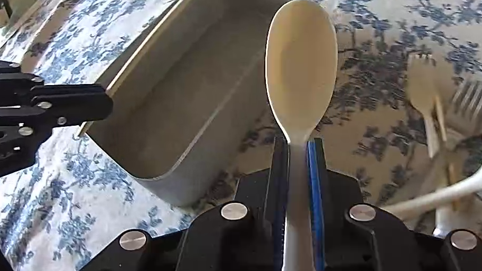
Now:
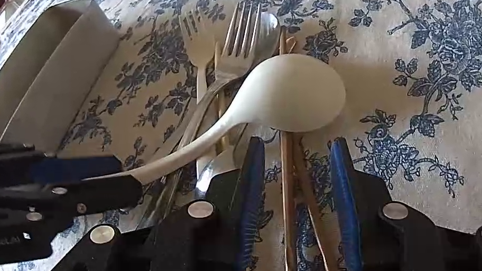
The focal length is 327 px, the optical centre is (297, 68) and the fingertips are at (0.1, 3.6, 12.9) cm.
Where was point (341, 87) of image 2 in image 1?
out of view
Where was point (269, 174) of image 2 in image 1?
out of view
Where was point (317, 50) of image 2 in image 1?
out of view
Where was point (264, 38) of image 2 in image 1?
out of view
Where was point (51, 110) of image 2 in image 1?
[230, 101]
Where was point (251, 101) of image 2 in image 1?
out of view
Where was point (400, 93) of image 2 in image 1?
out of view
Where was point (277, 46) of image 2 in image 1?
out of view
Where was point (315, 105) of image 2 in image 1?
out of view
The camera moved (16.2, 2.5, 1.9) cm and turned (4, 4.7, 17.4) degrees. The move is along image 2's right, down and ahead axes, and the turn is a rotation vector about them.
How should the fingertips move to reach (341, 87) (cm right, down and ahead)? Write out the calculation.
In image 1: out of view, so can't triangulate
Depth ≈ 18.4 cm
Right of the camera = (x - centre x) · depth / focal length = (341 - 297) · 18.4 / 327 = 2.5 cm
Down from the camera = (y - centre y) · depth / focal length = (87 - 68) · 18.4 / 327 = 1.1 cm
Offset = (right, down, depth) - fingertips = (2.5, 1.1, 18.4) - (0.1, 3.6, 12.9) = (2.4, -2.5, 5.5) cm
If I closed now, would that point be between the fingertips? no
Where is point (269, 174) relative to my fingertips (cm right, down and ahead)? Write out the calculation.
In image 1: out of view, so can't triangulate
Depth ≈ 16.8 cm
Right of the camera ≈ -1.5 cm
Down from the camera ≈ 5.6 cm
Offset = (right, down, depth) - fingertips = (-1.5, 5.6, 16.8) - (0.1, 3.6, 12.9) = (-1.6, 2.0, 3.9) cm
If I closed now, would that point be between the fingertips? no
